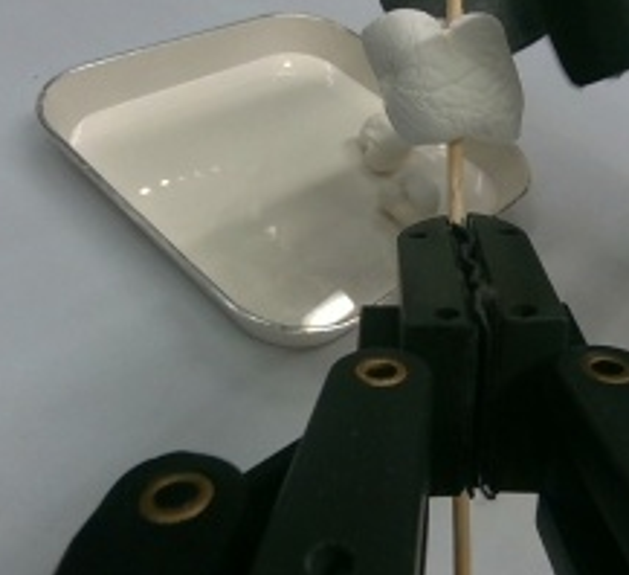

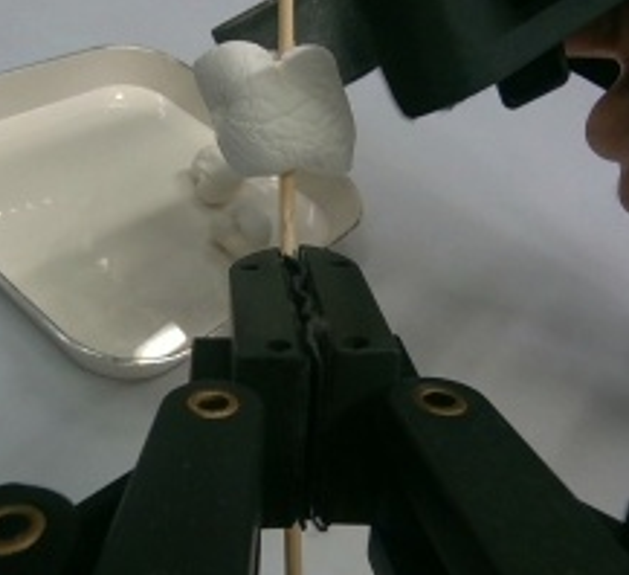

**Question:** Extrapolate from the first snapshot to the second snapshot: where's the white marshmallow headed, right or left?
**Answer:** left

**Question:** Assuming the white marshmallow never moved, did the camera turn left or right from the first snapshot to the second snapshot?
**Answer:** right

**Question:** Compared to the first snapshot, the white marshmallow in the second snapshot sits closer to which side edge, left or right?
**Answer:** left

